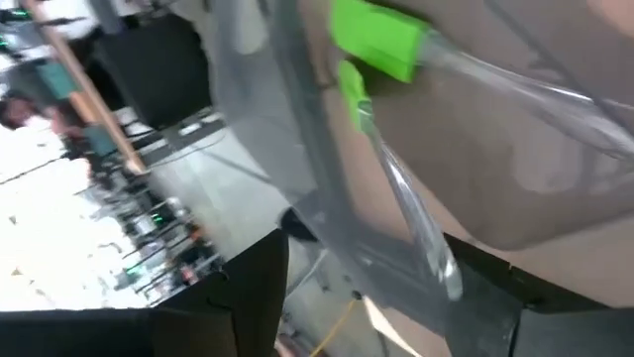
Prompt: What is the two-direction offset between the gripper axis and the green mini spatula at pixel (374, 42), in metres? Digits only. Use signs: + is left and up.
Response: -0.019, 0.067

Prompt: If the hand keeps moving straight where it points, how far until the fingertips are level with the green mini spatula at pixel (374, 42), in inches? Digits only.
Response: 3.5

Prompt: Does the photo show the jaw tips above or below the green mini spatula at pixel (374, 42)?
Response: below

